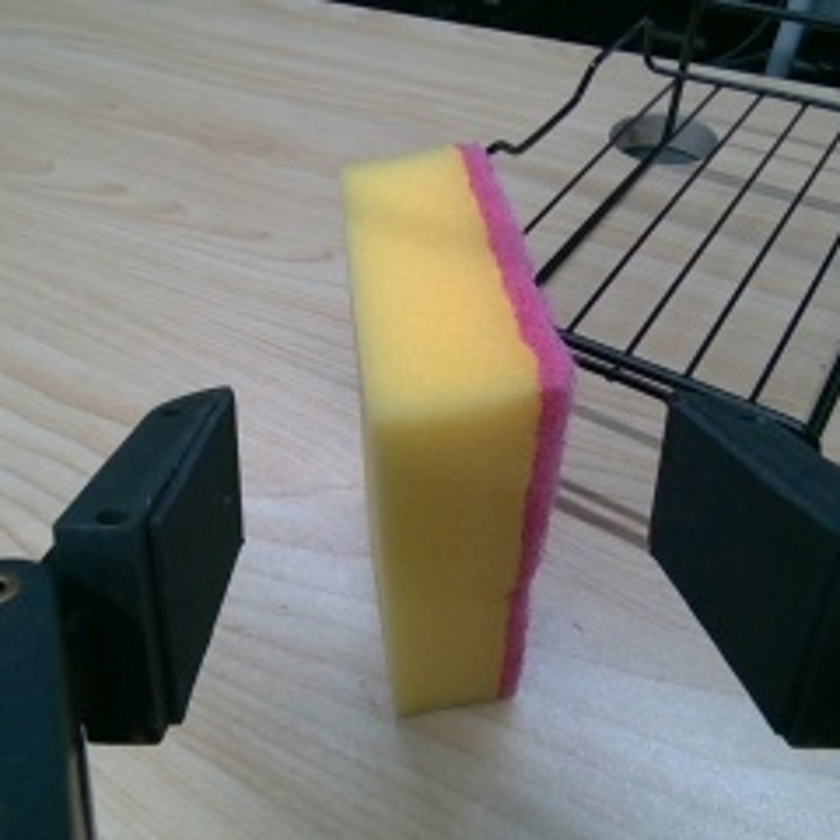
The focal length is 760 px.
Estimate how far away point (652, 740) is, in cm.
17.7
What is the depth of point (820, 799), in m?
0.166
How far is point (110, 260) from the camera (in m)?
0.319
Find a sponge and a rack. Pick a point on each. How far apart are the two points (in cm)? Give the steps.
Sponge: pixel (463, 358), depth: about 10.9 cm
Rack: pixel (726, 232), depth: about 30.8 cm
Gap in the image plane: about 14.4 cm
Depth gap = 30.8 - 10.9 = 19.9 cm
Distance = sqrt(gap in the image plane^2 + depth gap^2) = sqrt(14.4^2 + 19.9^2) = 24.6 cm
